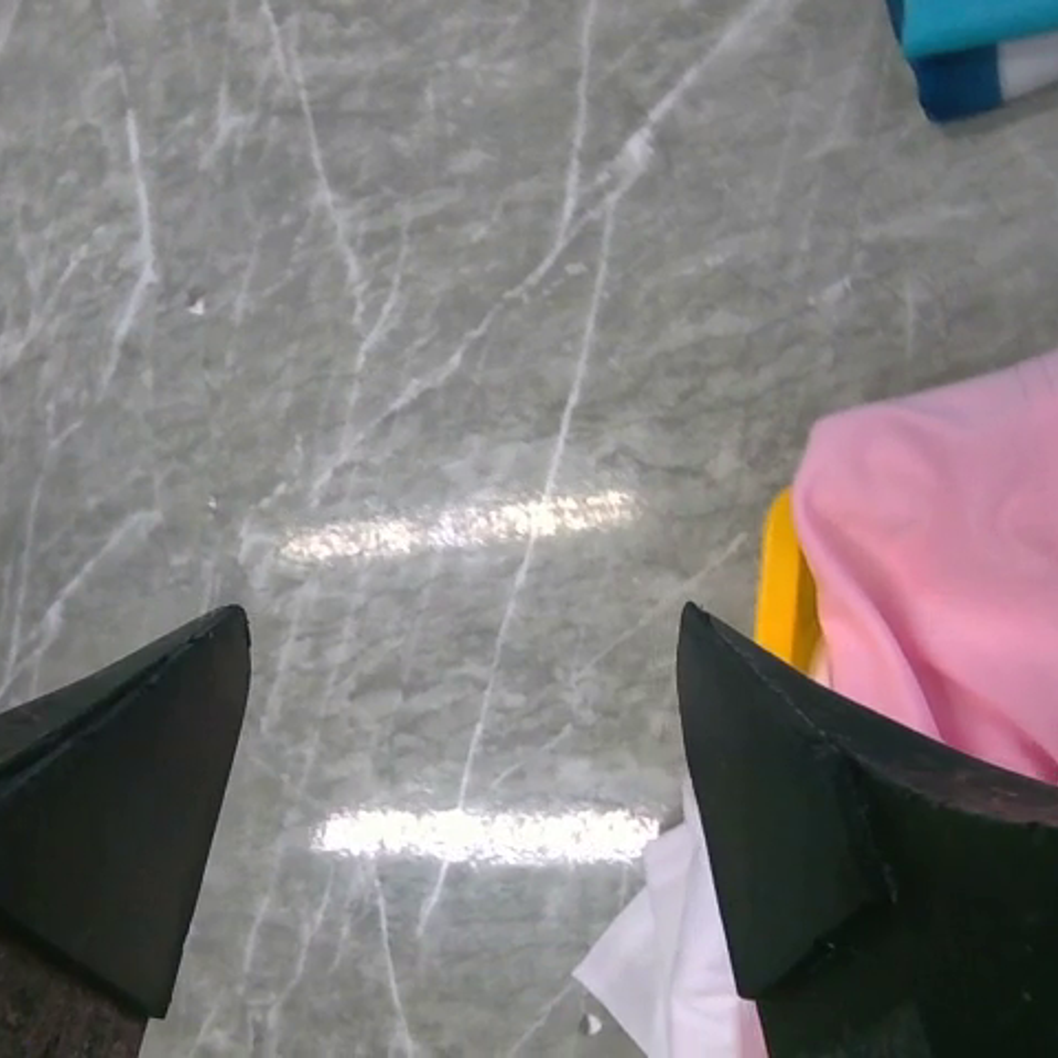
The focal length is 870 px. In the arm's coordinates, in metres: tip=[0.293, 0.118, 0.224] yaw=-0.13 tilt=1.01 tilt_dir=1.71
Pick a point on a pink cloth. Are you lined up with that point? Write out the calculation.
Pink cloth: pixel (988, 519)
Spot straight below the gripper: (693, 613)
Error right in the image ≈ 0.097 m
Error up in the image ≈ 0.029 m
Image right, in the arm's axes = (cos(yaw), sin(yaw)) = (cos(-0.13), sin(-0.13)) = (0.992, -0.130)
Image up, in the arm's axes = (-sin(yaw), cos(yaw)) = (0.130, 0.992)
Move = error right × image right + error up × image up = 0.097 × (0.992, -0.130) + 0.029 × (0.130, 0.992) = (0.100, 0.016) m
Target = tip + move = (0.293, 0.118) + (0.100, 0.016) = (0.393, 0.134) m
Distance to move = √(0.100² + 0.016²) = 0.101 m
Lined up (within 0.02 m)? 0.101 ≥ 0.02, so no
